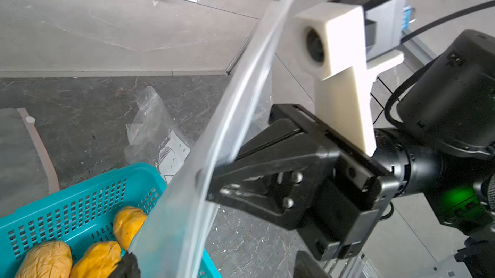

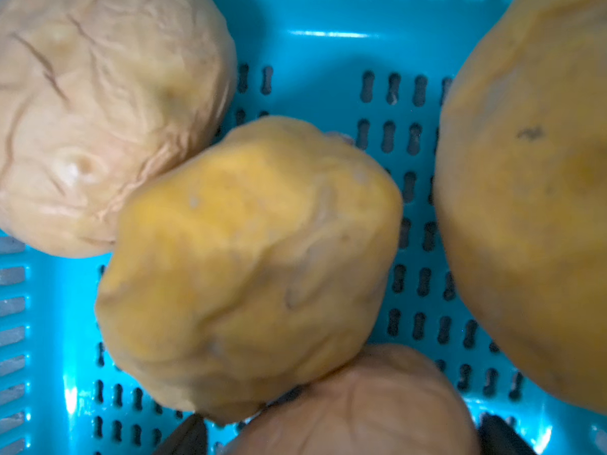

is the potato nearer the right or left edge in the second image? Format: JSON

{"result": "left"}

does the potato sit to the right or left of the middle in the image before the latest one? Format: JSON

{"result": "left"}

